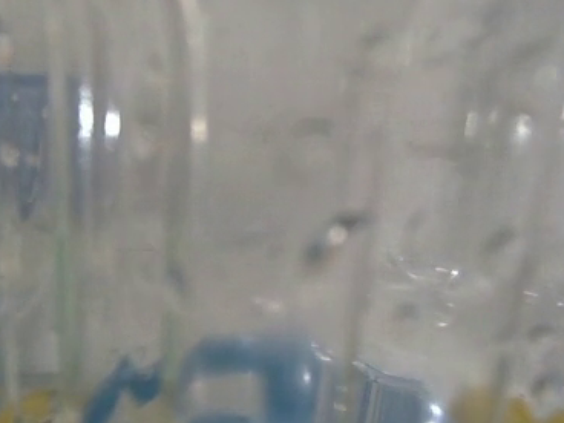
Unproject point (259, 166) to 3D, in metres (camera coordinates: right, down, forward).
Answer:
(-0.006, -0.013, 0.174)

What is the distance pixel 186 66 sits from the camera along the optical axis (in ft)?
0.572

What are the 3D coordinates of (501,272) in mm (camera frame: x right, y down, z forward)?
(61, 17, 170)

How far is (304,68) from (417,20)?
34mm

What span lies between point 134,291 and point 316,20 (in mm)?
97

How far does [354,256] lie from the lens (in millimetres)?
175

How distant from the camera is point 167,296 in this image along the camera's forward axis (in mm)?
182

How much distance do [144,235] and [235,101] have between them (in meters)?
0.048

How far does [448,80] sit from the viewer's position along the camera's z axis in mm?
166

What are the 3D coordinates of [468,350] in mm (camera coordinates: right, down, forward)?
(53, 40, 175)

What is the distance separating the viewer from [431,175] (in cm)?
17.1

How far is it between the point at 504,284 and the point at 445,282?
16mm

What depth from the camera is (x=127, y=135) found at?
17.8 centimetres

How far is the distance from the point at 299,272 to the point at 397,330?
3.3 centimetres

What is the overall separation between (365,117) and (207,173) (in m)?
0.048

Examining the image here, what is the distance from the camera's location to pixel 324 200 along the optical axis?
174 mm

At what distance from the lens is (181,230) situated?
0.587 ft

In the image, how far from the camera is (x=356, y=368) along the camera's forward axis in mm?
179
